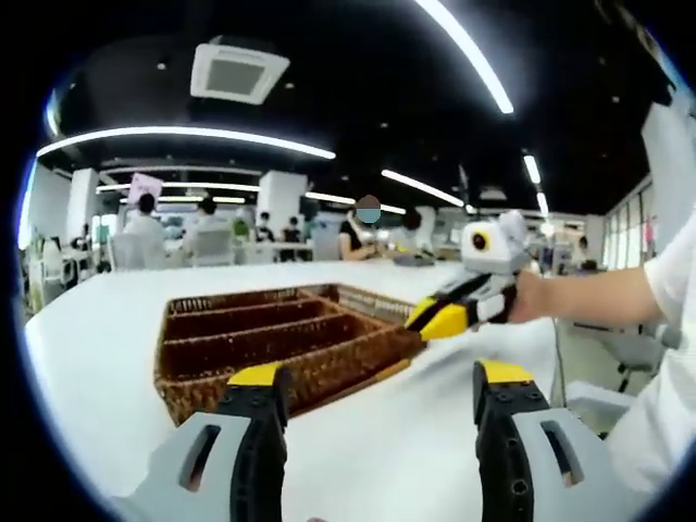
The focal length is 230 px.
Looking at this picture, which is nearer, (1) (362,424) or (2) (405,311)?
(1) (362,424)

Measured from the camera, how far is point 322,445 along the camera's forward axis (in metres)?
0.132

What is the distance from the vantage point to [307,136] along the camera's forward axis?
2.926 meters

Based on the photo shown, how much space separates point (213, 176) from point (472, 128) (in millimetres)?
4639

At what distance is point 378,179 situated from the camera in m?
4.460

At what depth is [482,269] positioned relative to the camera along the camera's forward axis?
26.3 cm

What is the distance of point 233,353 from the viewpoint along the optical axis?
20.0 centimetres

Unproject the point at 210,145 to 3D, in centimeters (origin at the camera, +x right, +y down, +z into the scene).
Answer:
(-260.7, -200.9, 267.8)

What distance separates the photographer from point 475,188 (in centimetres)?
396.9

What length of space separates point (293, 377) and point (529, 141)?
4012mm

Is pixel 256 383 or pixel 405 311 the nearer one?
pixel 256 383

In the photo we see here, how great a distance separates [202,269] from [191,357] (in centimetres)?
84.4

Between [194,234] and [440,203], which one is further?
[440,203]

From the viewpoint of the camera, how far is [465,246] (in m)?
0.269

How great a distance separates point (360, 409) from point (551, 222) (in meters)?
5.208

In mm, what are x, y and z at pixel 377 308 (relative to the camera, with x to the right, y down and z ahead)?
(14, 72, 408)

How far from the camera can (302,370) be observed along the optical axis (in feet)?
0.568

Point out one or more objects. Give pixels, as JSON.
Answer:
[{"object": "tray", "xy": [218, 375]}]
